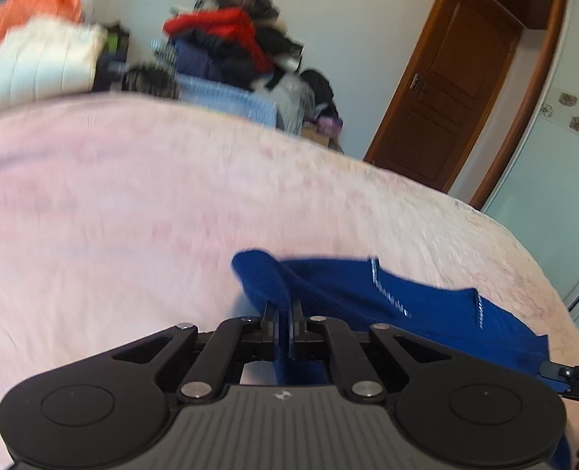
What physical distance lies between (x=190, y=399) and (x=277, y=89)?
6.135ft

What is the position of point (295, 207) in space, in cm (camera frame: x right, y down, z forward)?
(0.7, -3.4, 36.5)

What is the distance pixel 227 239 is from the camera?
0.267 m

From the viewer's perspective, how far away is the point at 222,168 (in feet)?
1.249

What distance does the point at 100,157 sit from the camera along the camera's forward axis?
0.963 feet

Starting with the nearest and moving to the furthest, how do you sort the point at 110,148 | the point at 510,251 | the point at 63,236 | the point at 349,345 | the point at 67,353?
the point at 349,345 → the point at 67,353 → the point at 63,236 → the point at 110,148 → the point at 510,251

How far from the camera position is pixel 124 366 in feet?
0.201

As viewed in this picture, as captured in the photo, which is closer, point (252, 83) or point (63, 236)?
point (63, 236)

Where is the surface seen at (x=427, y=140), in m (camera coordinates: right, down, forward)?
(1.099, -0.748, 2.053)

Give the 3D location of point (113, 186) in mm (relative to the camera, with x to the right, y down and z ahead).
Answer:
(-184, -51, 263)

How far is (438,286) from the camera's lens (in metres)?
0.342

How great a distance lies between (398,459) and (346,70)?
88.99 inches

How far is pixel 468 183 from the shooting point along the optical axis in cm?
209.5

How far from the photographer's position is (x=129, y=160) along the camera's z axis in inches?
12.23

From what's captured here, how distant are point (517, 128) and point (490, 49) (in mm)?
1171

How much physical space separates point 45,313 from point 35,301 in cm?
1.4

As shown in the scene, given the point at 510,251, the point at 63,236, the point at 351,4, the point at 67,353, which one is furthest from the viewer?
the point at 351,4

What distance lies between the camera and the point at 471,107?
72.93 inches

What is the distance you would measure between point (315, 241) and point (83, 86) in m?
0.565

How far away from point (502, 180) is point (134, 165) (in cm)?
155.8

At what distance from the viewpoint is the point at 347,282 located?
0.871 feet

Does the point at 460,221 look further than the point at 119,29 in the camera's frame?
No
